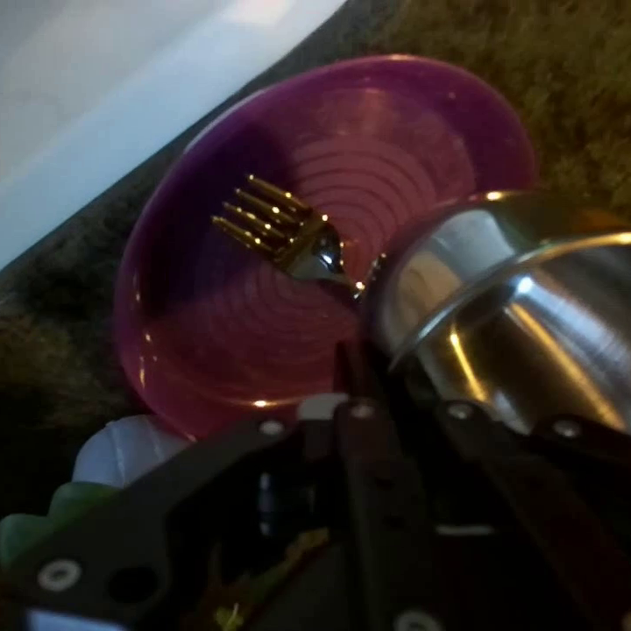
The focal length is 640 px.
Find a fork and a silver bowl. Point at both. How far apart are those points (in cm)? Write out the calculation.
Fork: at (294, 237), depth ~ 25.1 cm
Silver bowl: at (552, 308), depth ~ 18.8 cm
Difference across the image ~ 7.7 cm
Depth difference = 25.1 - 18.8 = 6.3 cm
Straight-line distance = sqrt(difference across the image**2 + depth difference**2) = sqrt(7.7**2 + 6.3**2) = 9.9 cm
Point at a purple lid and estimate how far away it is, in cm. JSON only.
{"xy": [232, 325], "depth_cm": 27.9}
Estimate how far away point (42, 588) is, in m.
0.082
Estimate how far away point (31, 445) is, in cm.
28.6
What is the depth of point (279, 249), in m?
0.251
